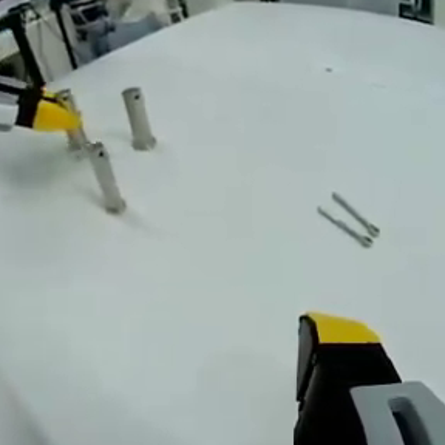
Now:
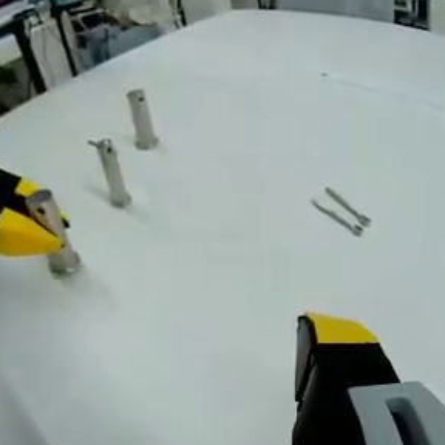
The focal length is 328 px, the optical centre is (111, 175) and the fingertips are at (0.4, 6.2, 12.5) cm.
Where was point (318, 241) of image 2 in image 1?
[324, 250]
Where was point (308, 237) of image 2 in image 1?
[313, 247]
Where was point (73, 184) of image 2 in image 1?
[67, 187]
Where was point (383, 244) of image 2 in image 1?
[391, 252]
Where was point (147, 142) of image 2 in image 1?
[144, 143]
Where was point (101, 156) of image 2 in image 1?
[93, 161]
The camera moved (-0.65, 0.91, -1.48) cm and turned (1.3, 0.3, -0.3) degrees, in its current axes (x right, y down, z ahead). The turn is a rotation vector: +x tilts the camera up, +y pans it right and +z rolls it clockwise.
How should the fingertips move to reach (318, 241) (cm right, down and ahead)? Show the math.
Same point in image 1: (324, 250)
Lens distortion: too large to triangulate
Depth by eye ≈ 20.0 cm
Right of the camera ≈ 15.0 cm
Down from the camera ≈ 4.8 cm
From the fingertips = (right, down, depth) − fingertips = (15.0, 4.8, 20.0) − (0.4, 6.2, 12.5) = (14.6, -1.4, 7.5) cm
Between the fingers? no
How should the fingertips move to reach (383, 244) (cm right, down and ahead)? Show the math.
Same point in image 1: (391, 252)
Lens distortion: too large to triangulate
Depth by eye ≈ 17.4 cm
Right of the camera ≈ 19.8 cm
Down from the camera ≈ 5.1 cm
From the fingertips = (right, down, depth) − fingertips = (19.8, 5.1, 17.4) − (0.4, 6.2, 12.5) = (19.4, -1.1, 4.9) cm
Between the fingers? no
